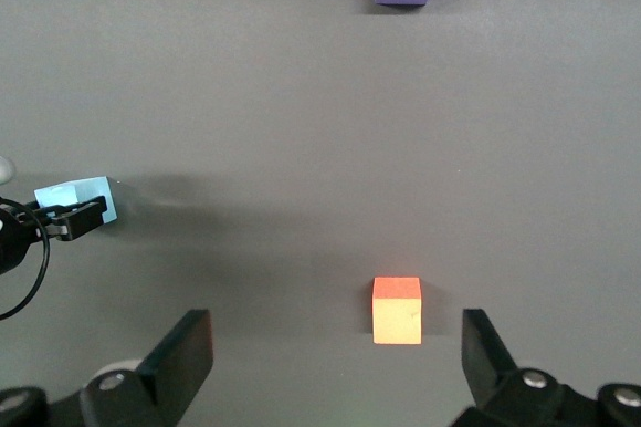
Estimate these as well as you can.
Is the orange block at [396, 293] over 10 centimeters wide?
No.
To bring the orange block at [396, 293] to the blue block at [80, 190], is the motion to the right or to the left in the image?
left
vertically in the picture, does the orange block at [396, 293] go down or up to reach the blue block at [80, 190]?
up
